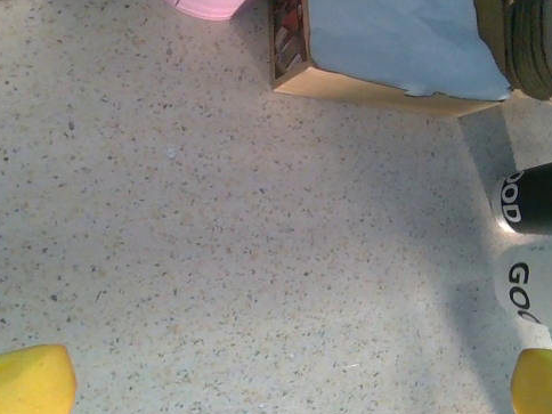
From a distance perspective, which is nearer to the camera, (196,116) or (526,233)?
(196,116)

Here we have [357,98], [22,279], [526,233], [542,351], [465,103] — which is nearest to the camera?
[542,351]

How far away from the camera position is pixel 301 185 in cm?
35.4

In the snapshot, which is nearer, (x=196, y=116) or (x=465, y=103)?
(x=196, y=116)

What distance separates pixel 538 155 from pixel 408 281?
0.254 m

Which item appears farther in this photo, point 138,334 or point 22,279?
point 138,334

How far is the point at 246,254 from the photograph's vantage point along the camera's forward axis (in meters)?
0.327

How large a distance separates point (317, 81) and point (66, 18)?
0.560ft

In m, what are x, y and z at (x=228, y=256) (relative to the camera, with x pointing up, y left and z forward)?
(-0.035, 0.034, 0.320)

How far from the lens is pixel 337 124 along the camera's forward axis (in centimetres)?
37.5

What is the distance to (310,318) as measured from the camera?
0.348 metres

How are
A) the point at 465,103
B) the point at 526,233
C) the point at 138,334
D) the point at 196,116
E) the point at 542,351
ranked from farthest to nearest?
1. the point at 526,233
2. the point at 465,103
3. the point at 196,116
4. the point at 138,334
5. the point at 542,351

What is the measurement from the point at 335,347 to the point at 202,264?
13.2 centimetres

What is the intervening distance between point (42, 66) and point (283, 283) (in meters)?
0.217

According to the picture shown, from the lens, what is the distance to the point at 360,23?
1.169 feet

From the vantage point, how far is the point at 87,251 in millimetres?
276

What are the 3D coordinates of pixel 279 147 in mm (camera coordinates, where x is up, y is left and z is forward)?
(46, -3, 347)

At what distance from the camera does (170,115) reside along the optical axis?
0.308 meters

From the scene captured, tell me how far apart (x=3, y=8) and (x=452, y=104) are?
1.120 ft

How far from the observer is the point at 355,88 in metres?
0.339

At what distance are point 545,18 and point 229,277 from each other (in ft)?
1.209

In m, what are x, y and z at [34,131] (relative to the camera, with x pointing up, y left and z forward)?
(0.045, 0.145, 0.268)

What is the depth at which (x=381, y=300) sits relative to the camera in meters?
0.383
